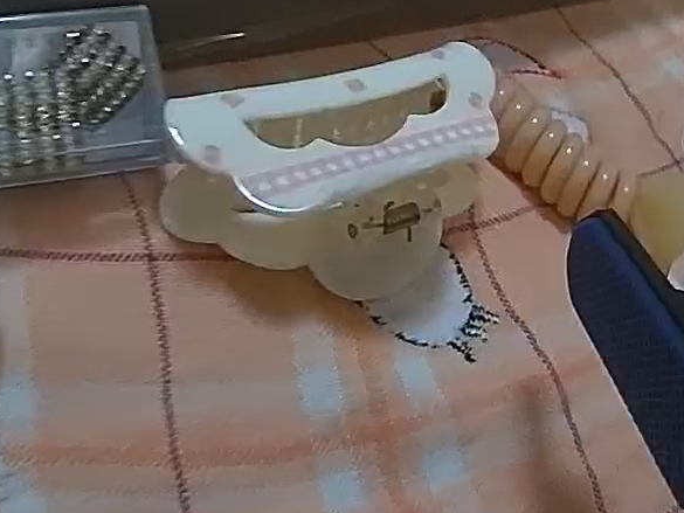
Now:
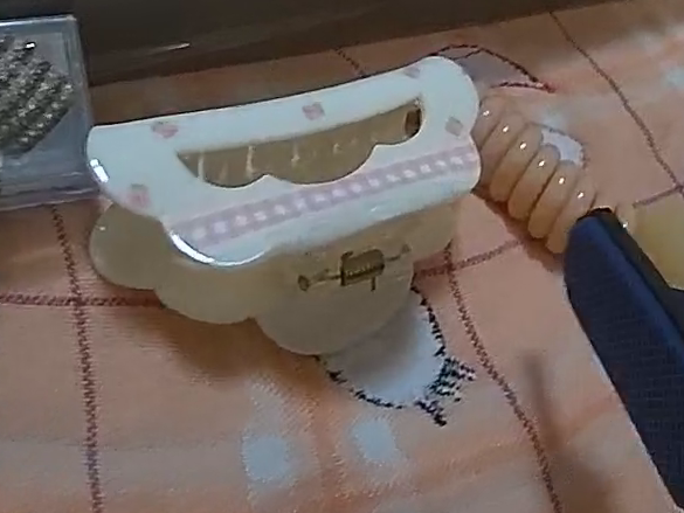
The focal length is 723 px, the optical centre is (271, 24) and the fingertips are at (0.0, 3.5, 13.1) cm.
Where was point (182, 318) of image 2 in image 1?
[245, 266]
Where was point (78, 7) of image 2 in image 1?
out of view
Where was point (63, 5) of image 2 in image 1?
out of view
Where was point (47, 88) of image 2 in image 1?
[122, 69]
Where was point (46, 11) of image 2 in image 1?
[118, 2]
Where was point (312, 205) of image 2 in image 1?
[358, 164]
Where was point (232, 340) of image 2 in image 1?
[286, 288]
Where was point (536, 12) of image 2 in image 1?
[542, 8]
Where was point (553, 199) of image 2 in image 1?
[561, 167]
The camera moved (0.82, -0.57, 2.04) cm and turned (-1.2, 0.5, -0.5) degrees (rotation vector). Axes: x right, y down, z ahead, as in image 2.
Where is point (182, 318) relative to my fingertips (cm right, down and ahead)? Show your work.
Same point in image 1: (245, 266)
Lens distortion: too large to triangulate
Depth: about 11.8 cm
Right of the camera: about -1.5 cm
Down from the camera: about 5.1 cm
Offset = (right, down, depth) - fingertips = (-1.5, 5.1, 11.8) - (0.0, 3.5, 13.1) = (-1.5, 1.6, -1.3) cm
Between the fingers? maybe
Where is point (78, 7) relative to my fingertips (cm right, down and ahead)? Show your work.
Same point in image 1: out of view, so can't triangulate
Depth: about 13.2 cm
Right of the camera = (x - centre x) * depth / focal length = (78 - 271) * 13.2 / 723 = -3.5 cm
Down from the camera = (y - centre y) * depth / focal length = (7 - 24) * 13.2 / 723 = -0.3 cm
Offset = (right, down, depth) - fingertips = (-3.5, -0.3, 13.2) - (0.0, 3.5, 13.1) = (-3.5, -3.8, 0.1) cm
Between the fingers? no
